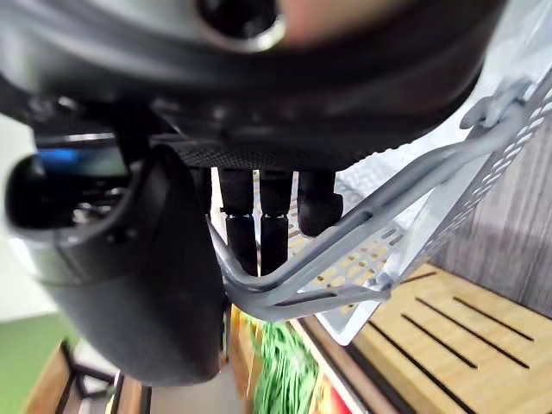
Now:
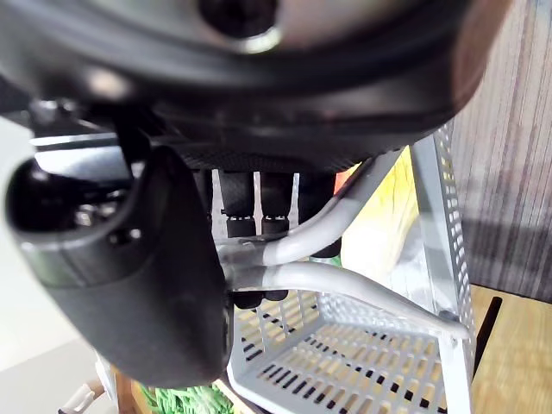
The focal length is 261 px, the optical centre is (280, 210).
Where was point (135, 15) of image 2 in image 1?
on the gripper
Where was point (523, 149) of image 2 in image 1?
out of view
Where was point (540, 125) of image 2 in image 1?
out of view
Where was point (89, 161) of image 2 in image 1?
moved
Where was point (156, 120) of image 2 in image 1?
on the gripper
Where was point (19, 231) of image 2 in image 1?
on the gripper
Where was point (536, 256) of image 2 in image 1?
out of view
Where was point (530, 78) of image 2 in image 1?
out of view
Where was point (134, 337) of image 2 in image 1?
on the gripper
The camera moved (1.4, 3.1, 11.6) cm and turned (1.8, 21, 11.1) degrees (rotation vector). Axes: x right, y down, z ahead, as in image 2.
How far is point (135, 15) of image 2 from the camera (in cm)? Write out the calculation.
In image 1: it moves with the camera, so can't triangulate
Depth by eye ≈ 3.4 cm
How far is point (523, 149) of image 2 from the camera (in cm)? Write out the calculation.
In image 1: out of view, so can't triangulate
Depth by eye ≈ 59.9 cm
